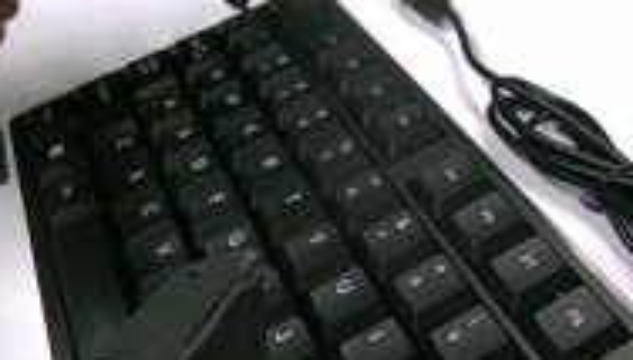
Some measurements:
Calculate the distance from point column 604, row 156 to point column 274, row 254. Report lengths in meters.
0.099

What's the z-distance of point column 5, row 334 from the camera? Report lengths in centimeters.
23.1

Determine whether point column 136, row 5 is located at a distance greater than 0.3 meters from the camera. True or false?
true

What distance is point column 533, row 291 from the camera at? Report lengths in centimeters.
16.3

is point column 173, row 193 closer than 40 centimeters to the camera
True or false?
true

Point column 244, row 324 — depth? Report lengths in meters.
0.089

